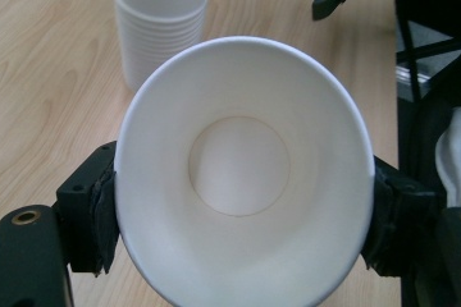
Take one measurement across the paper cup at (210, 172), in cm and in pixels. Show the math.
Physical size ≈ 7.3 cm
Endpoints: (117, 172), (373, 172)
Size in the image = 373 − 117 = 256 px
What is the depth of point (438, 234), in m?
0.062
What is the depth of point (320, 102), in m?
0.085
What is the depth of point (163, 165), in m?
0.099
